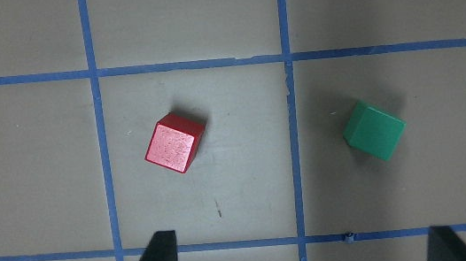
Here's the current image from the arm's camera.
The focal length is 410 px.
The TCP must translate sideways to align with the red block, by 4.7 inches left.
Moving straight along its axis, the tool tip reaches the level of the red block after 11.9 inches.
